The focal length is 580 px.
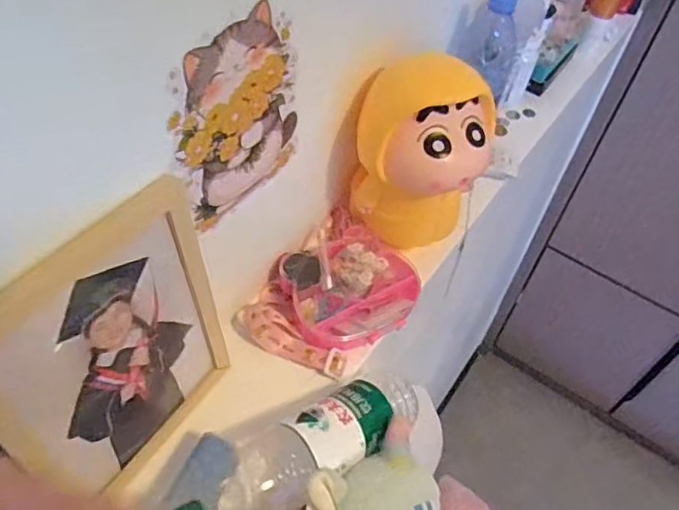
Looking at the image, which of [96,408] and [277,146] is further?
[277,146]

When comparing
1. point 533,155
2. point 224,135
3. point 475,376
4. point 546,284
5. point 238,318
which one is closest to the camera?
point 224,135

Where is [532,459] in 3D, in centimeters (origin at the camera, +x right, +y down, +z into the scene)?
(63.8, 67.4, 191.9)

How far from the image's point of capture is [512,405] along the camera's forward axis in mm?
1947

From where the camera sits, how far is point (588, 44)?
946 millimetres

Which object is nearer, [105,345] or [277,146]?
[105,345]

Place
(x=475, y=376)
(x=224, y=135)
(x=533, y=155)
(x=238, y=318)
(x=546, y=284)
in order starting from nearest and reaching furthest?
1. (x=224, y=135)
2. (x=238, y=318)
3. (x=533, y=155)
4. (x=546, y=284)
5. (x=475, y=376)

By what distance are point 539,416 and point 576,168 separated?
0.938m

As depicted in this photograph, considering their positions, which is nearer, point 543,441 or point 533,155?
point 533,155

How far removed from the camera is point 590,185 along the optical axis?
4.737ft

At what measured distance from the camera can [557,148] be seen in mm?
1293

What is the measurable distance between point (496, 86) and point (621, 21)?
0.498 meters

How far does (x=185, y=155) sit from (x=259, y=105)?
3.03 inches

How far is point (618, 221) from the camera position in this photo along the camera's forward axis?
4.704 ft

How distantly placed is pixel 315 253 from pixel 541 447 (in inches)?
63.18

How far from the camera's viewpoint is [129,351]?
41.9 cm

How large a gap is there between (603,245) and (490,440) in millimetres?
833

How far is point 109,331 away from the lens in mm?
395

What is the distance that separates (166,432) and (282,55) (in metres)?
0.319

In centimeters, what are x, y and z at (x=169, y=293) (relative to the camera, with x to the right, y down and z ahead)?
(-12.4, 2.8, 42.8)

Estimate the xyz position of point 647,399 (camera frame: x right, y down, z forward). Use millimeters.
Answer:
(880, 412, 1652)

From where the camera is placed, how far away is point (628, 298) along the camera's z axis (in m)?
1.582

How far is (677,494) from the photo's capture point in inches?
64.44
